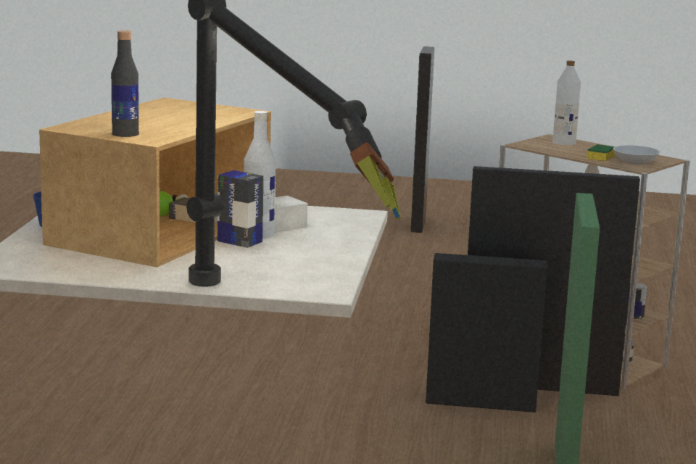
### What is the Euclidean distance between the bottle located at (x=125, y=90) and the box located at (x=241, y=208)? Give it in m.
0.39 m

### Depth estimate for the box located at (x=241, y=208), please. Give it in m.
3.06 m

### In terms of distance from the camera, by what margin does the spot at (x=563, y=429) exceed the bottle located at (x=125, y=90)? Give it in m.
0.94 m

### Where along the depth axis is the spot at (x=251, y=242), counting from the camera? Give it in m.
3.08 m

### How much is the distance from the spot at (x=198, y=337) to the spot at (x=158, y=260)? Give it in m.
2.23 m

### Estimate how far from the lens the spot at (x=232, y=199) is. Give it in m.
3.06 m

